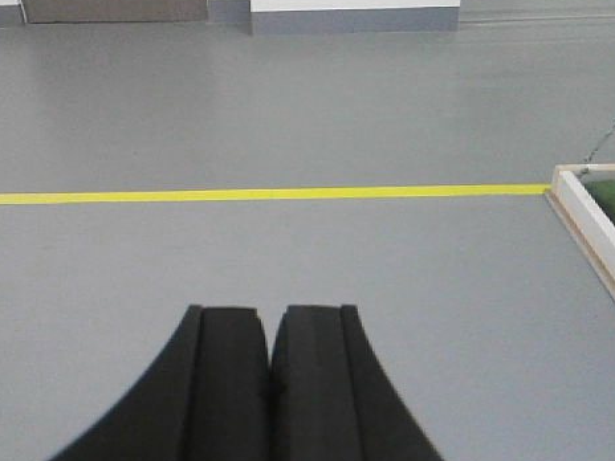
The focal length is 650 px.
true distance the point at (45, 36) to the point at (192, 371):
329 centimeters
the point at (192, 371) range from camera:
11 centimeters
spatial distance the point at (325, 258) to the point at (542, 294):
49 centimeters
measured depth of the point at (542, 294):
148 centimeters
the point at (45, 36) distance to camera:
301 centimeters
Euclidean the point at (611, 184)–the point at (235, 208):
97 centimeters
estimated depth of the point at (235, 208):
178 centimeters
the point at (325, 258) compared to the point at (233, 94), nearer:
The point at (325, 258)
